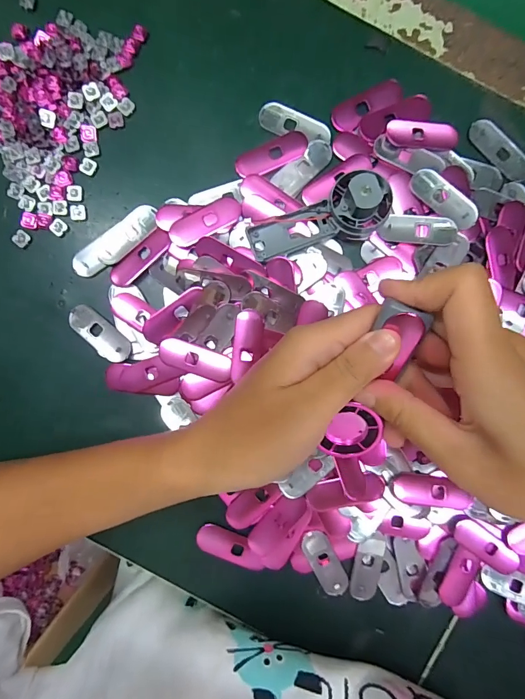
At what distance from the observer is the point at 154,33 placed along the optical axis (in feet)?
0.86

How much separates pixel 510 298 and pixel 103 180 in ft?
0.93

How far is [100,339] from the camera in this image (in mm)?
259

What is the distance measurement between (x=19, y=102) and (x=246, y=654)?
380 millimetres

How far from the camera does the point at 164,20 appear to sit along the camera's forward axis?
0.26 metres

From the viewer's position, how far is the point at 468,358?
149mm

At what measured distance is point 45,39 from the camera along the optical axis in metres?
0.26

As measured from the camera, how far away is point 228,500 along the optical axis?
10.26 inches

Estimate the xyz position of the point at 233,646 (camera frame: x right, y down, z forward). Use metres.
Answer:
(-0.017, 0.180, 0.234)

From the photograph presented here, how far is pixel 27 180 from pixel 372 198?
0.743 ft

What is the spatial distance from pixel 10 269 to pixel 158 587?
0.805ft

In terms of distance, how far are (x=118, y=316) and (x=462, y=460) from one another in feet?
0.70

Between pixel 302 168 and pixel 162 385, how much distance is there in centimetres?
17.3

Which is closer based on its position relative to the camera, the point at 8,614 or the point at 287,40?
the point at 8,614

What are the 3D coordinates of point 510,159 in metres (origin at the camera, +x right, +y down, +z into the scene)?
(0.167, -0.129, 0.261)

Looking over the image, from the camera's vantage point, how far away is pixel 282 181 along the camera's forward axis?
0.850 feet

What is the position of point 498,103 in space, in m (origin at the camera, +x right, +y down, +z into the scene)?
(0.160, -0.167, 0.261)

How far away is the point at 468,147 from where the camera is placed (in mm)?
262

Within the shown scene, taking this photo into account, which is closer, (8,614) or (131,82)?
(8,614)

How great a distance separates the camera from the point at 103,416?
0.855ft

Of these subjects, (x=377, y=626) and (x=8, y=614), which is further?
(x=377, y=626)
